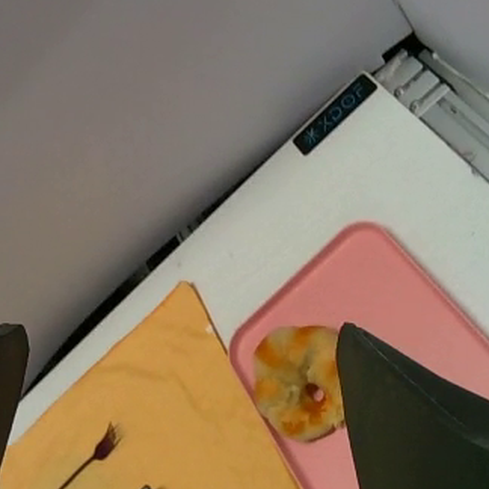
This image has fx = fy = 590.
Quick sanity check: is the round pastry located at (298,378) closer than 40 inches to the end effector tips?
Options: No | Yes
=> Yes
